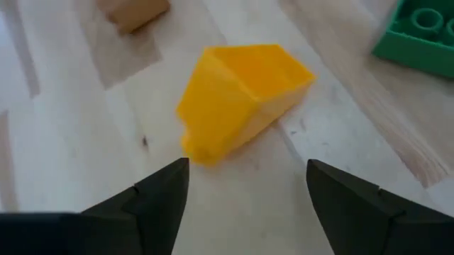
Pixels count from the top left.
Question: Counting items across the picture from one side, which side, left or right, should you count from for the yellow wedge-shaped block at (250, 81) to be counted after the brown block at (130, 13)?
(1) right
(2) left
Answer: (2) left

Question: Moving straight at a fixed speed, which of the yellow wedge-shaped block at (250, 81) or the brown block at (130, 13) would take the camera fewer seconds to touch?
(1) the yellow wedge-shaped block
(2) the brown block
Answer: (1) the yellow wedge-shaped block

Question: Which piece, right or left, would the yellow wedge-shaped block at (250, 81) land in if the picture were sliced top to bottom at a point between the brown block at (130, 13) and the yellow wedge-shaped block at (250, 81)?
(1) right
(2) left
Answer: (1) right

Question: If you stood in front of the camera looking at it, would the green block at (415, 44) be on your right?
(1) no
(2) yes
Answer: (1) no

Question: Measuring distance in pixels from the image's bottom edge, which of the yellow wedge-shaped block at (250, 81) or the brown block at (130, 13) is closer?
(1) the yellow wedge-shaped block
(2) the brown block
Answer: (1) the yellow wedge-shaped block

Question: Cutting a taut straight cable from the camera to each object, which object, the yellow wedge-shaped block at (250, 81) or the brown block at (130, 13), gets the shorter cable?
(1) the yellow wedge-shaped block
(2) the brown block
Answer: (1) the yellow wedge-shaped block

